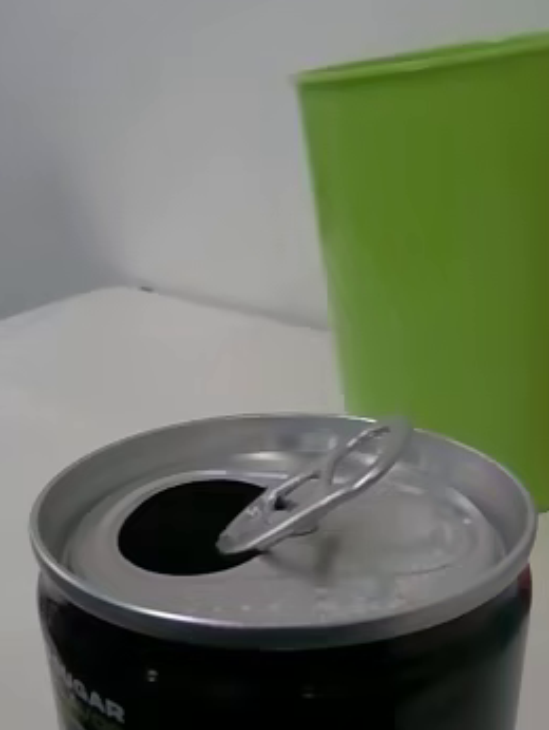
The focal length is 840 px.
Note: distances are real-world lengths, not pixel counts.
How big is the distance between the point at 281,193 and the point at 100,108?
0.992 feet

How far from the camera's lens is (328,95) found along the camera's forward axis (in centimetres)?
38.2

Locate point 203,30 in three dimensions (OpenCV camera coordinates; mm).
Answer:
(-61, -286, 753)

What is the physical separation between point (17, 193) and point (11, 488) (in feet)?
2.43

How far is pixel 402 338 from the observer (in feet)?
1.33

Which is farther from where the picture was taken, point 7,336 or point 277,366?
point 7,336

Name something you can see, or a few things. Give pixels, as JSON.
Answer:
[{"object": "can", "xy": [284, 714]}]

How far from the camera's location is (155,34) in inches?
31.85

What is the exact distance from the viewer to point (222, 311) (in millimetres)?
859

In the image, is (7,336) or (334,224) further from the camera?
(7,336)

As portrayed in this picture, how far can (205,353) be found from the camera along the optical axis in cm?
74.2

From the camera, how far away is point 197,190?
0.84 meters

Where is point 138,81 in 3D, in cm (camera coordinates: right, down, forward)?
(-13.4, -27.7, 85.8)

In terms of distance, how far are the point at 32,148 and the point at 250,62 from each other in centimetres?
47.8

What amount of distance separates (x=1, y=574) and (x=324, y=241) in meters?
0.25

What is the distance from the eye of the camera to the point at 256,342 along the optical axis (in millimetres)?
748

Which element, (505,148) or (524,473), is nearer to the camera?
(505,148)

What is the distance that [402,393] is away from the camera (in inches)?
16.39
